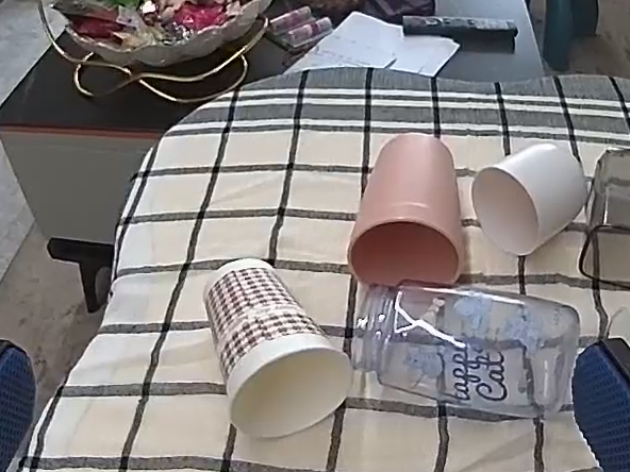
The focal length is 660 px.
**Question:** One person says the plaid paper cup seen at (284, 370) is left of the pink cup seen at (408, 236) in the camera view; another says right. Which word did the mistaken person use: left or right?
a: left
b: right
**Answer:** b

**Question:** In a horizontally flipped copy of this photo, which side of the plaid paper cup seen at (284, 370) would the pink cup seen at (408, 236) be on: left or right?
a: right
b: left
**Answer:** b

